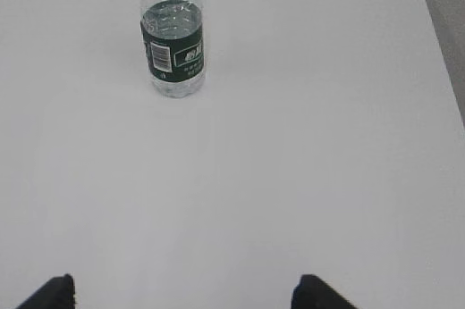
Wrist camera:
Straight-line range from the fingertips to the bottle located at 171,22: 34 cm.
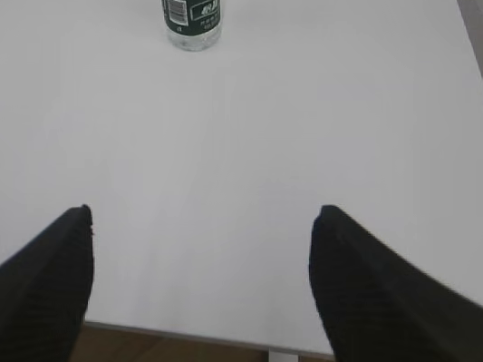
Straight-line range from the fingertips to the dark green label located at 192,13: 34 cm.
